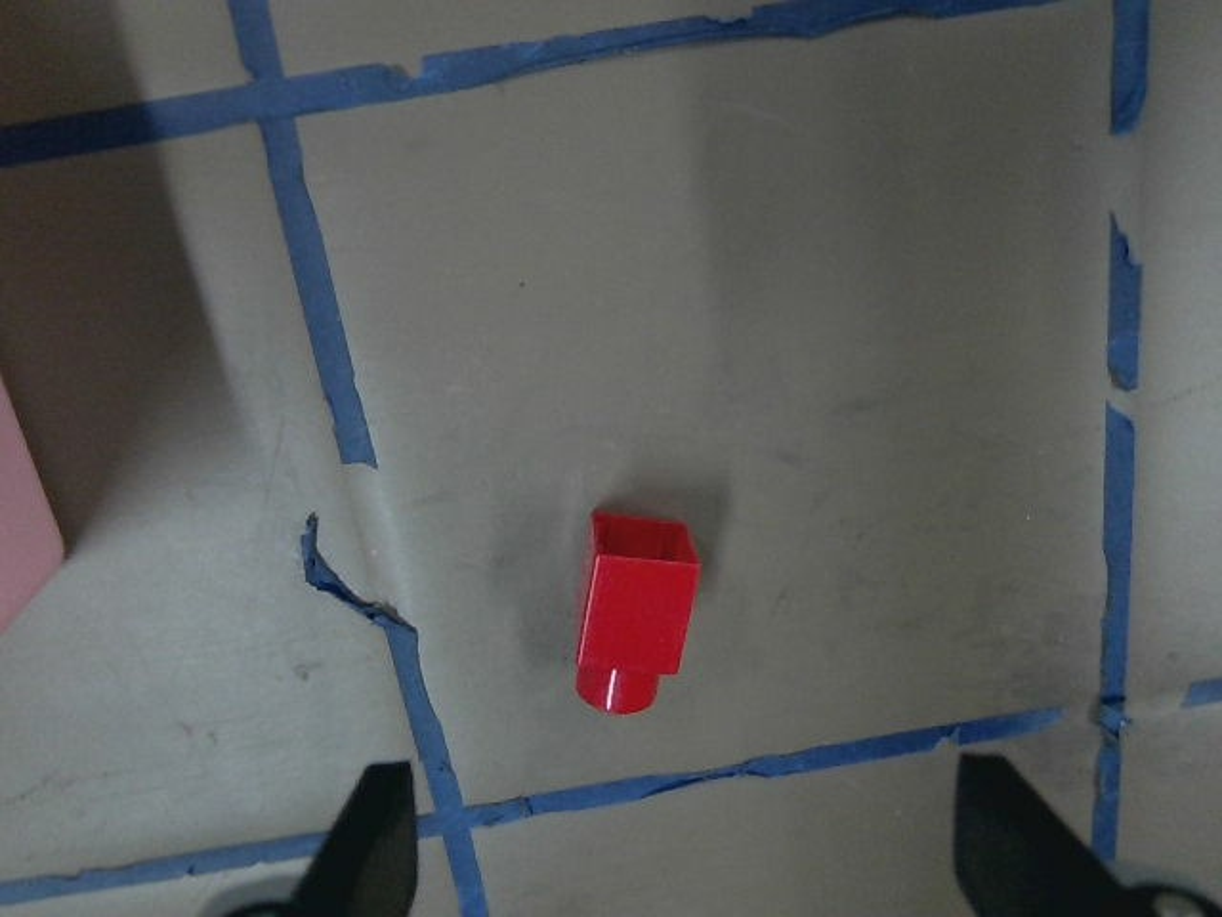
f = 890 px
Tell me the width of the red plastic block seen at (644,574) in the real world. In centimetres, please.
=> 3.0cm.
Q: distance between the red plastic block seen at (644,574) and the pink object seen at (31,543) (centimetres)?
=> 17.4cm.
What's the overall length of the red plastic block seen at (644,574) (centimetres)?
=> 5.9cm.
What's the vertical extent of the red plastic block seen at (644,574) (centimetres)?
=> 3.1cm.
